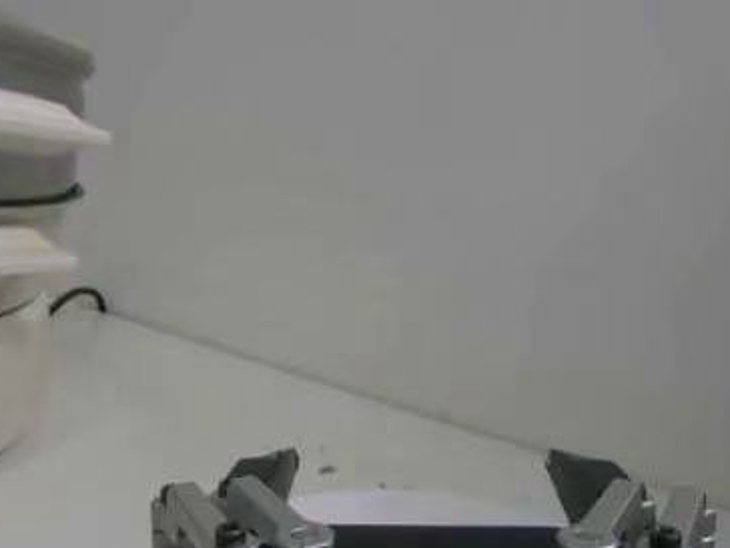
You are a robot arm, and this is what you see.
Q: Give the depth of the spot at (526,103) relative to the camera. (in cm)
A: 51.2 centimeters
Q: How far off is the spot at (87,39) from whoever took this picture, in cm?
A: 63.0 centimeters
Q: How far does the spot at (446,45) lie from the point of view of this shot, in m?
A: 0.528 meters
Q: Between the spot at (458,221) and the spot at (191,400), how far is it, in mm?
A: 254 millimeters
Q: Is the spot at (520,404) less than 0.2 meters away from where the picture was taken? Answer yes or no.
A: no
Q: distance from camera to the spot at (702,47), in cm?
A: 46.8 centimeters
